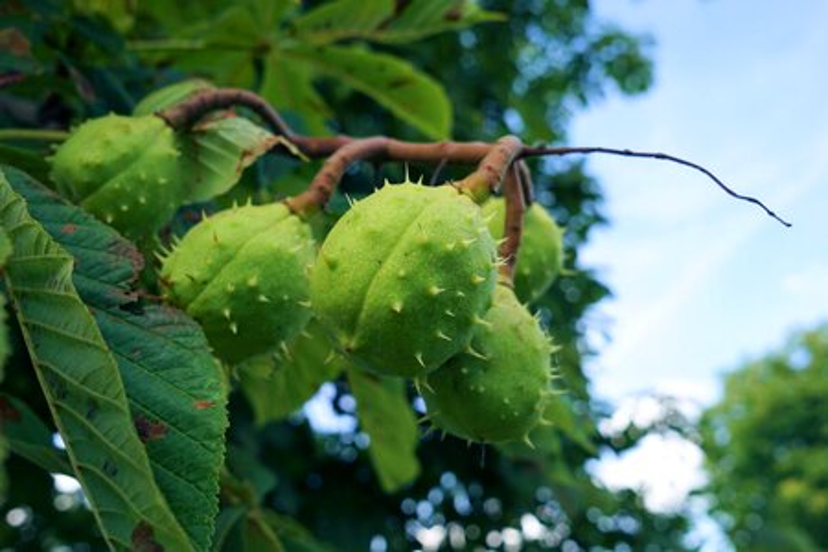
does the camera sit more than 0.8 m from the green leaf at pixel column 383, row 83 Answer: No
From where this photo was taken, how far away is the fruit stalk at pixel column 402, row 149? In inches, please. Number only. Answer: 16.9
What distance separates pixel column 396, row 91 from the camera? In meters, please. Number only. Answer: 0.664
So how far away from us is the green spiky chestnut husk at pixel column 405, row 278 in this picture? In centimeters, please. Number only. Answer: 36.8
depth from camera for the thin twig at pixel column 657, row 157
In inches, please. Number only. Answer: 15.5
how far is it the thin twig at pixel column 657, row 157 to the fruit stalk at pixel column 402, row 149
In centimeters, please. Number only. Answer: 7.4
